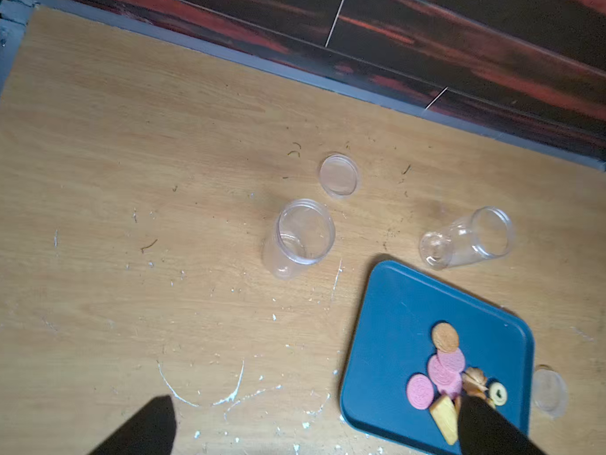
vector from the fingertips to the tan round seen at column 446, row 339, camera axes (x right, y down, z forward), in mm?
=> (201, 82, 348)
